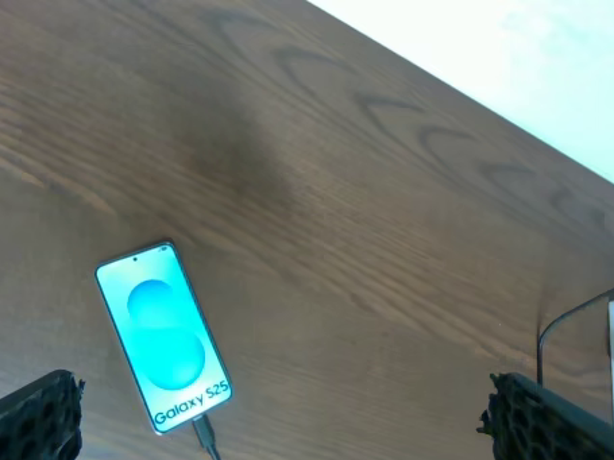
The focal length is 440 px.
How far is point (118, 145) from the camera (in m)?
0.399
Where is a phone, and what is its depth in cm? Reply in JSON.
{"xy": [155, 314], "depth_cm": 36.4}
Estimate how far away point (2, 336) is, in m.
0.326
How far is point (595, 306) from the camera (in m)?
0.609
